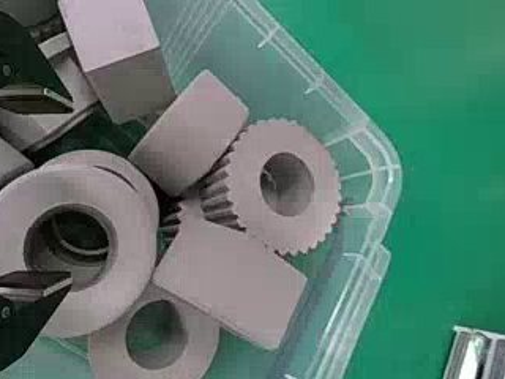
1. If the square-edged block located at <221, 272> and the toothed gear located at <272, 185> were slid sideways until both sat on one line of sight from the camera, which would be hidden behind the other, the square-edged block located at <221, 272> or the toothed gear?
The toothed gear.
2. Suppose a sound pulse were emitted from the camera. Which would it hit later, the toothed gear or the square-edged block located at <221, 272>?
The toothed gear.
